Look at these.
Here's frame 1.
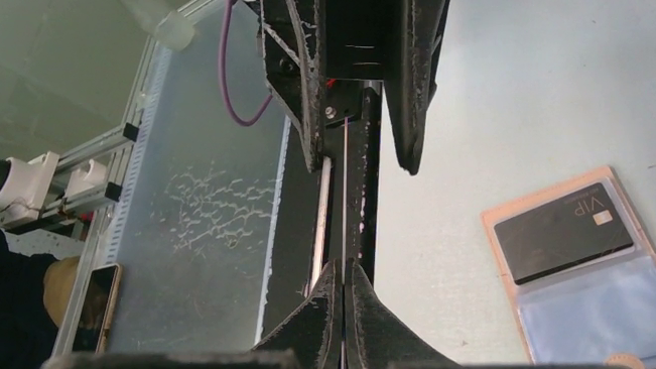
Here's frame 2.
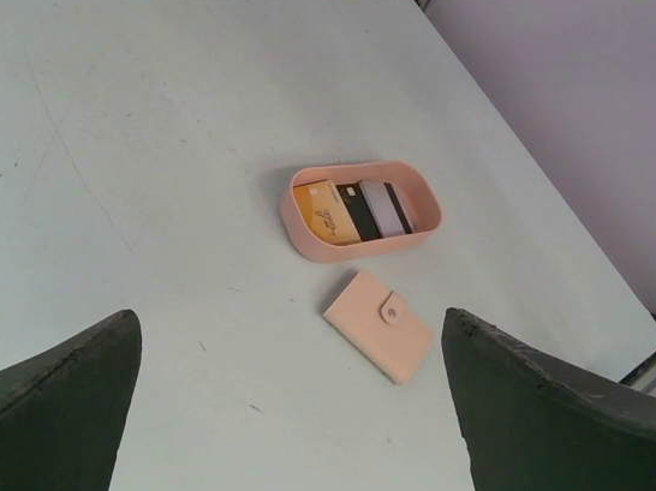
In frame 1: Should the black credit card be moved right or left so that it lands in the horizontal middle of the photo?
Left
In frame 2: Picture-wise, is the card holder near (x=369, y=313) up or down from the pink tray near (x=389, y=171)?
Down
